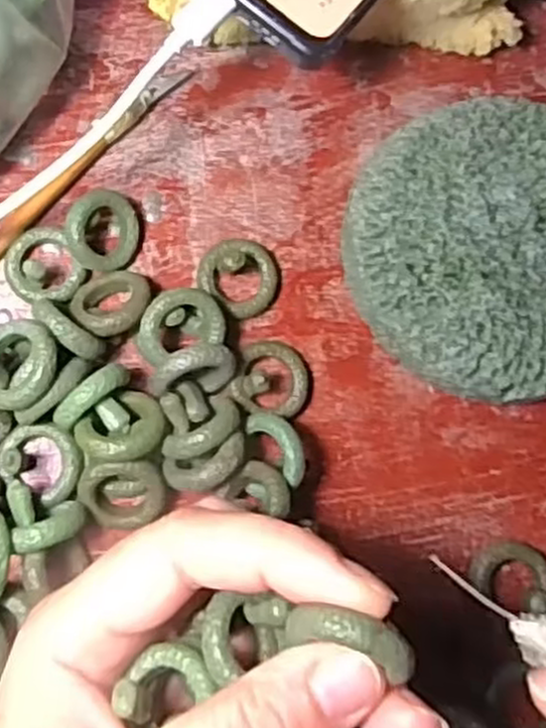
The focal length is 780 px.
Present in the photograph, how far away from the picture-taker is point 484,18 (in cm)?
28.1

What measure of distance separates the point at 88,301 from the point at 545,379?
0.500 ft

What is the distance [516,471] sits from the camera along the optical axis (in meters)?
0.286

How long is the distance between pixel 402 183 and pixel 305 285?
0.048 m

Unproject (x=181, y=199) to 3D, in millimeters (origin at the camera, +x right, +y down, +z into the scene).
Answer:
(-33, -60, 274)

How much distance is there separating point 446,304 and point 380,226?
33 millimetres

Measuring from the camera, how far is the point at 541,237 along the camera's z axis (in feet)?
0.882

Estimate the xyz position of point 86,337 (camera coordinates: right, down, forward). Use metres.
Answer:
(-0.059, -0.009, 0.243)

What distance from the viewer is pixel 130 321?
0.249 metres

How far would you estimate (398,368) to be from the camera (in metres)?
0.283

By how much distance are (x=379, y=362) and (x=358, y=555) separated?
0.065m

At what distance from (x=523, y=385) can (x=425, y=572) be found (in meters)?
0.070

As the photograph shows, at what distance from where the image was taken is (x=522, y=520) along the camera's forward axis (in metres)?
0.286

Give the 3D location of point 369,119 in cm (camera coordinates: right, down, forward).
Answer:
(3.6, -9.2, 28.9)

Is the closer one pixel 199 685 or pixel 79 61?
pixel 199 685

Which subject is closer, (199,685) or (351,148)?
(199,685)

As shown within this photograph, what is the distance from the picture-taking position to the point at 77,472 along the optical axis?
0.818 ft

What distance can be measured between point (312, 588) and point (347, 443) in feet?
0.337

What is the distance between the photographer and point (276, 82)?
0.934ft

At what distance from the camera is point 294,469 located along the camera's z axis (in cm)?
25.2
